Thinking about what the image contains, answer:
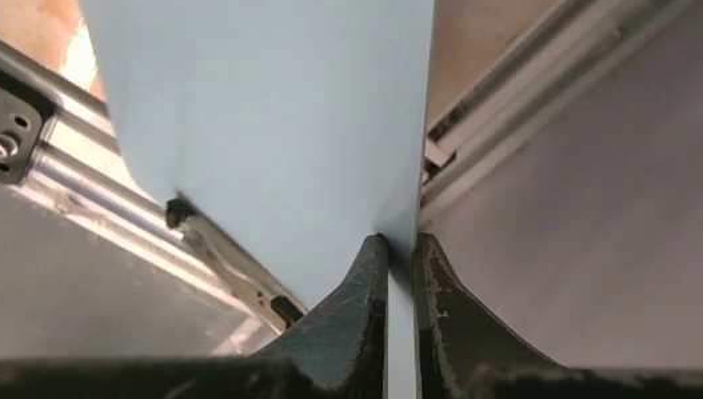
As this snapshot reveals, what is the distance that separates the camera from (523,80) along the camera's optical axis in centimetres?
25.7

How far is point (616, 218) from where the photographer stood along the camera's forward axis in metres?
0.242

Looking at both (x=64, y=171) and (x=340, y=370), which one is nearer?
(x=340, y=370)

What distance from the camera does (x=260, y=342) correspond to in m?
0.422

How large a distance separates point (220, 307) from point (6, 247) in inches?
5.59

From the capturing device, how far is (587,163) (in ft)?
0.857

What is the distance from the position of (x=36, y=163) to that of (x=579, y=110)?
295 millimetres

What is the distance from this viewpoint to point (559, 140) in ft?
0.903

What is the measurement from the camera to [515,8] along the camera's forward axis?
0.225 meters

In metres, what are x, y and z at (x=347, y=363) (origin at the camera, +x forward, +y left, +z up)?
(0.074, 0.000, -0.020)

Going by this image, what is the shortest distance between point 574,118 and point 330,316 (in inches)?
8.58

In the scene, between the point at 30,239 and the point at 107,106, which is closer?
the point at 107,106

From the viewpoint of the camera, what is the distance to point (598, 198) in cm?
25.2

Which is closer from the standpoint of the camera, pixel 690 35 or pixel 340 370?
pixel 340 370

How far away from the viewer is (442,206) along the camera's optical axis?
32.7cm

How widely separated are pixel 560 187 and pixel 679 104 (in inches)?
2.57

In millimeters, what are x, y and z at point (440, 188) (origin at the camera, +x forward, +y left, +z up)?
(317, -50, 6)

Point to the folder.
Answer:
(255, 20)
